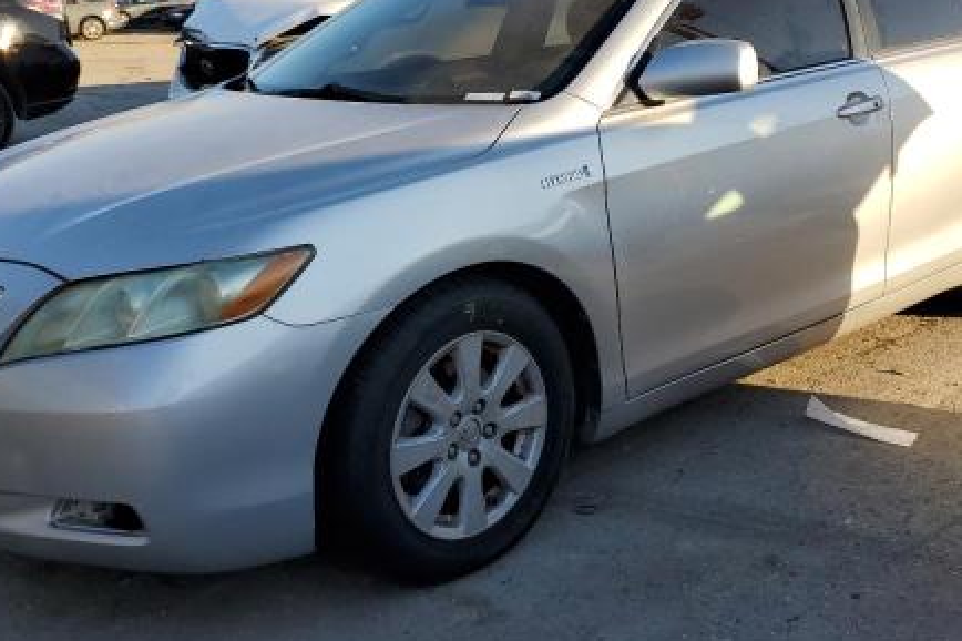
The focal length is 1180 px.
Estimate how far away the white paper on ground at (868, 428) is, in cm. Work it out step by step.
Endpoints: (805, 406), (914, 444)
Real size ≈ 36.5 cm
Apparent size = √((914 − 805)² + (444 − 406)²) = 115 px
Distance = focal length × real size / apparent size = 1180 × 36.5 / 115 = 374.5 cm
